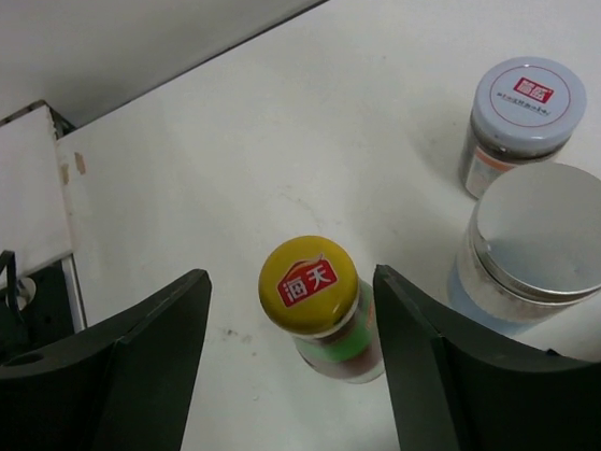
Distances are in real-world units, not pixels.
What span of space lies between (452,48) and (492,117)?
0.172m

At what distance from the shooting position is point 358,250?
1.098ft

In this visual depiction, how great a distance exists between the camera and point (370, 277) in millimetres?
325

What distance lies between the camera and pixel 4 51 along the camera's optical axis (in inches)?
16.16

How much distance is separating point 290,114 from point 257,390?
9.54 inches

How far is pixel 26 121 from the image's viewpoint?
0.466m

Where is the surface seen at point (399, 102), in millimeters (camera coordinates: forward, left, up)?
(377, -89, 110)

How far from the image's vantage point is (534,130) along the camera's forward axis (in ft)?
0.789

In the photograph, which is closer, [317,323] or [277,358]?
[317,323]

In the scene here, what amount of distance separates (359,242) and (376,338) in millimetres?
151

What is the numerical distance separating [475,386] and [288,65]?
407 millimetres

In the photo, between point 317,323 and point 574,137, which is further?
point 574,137

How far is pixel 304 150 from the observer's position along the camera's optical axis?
38.0 cm

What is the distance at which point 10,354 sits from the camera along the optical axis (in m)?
0.286

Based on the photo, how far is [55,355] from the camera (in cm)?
7.6

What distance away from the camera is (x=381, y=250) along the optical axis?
331 millimetres

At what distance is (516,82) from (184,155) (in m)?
0.289

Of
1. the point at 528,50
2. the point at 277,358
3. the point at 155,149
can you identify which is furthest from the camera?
the point at 155,149

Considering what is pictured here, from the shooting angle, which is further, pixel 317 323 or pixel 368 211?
pixel 368 211

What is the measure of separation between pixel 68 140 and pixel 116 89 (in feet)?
0.295

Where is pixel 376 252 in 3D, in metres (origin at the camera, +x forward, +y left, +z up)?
(0.331, -0.060, -0.021)

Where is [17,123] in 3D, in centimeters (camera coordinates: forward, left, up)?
(46.8, 31.5, 11.4)

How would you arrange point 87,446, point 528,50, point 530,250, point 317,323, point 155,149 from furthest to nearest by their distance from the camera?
point 155,149 → point 528,50 → point 530,250 → point 317,323 → point 87,446
